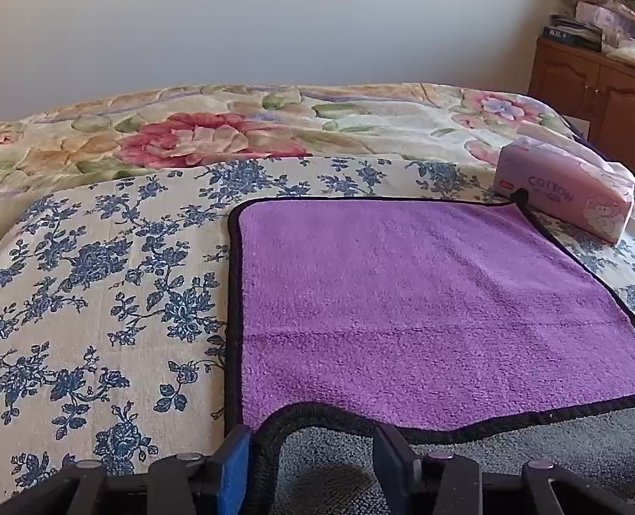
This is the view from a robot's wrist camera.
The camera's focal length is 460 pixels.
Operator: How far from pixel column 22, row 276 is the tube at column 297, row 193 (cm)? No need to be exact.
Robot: No tube in view, so I can't say.
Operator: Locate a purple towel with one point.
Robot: column 424, row 304
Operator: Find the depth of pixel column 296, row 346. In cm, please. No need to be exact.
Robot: about 24 cm
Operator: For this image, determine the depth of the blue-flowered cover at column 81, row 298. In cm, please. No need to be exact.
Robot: about 27 cm
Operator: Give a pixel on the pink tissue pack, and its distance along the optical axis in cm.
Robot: column 567, row 200, 42 cm
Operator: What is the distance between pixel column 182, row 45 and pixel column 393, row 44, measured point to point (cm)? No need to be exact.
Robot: about 74 cm
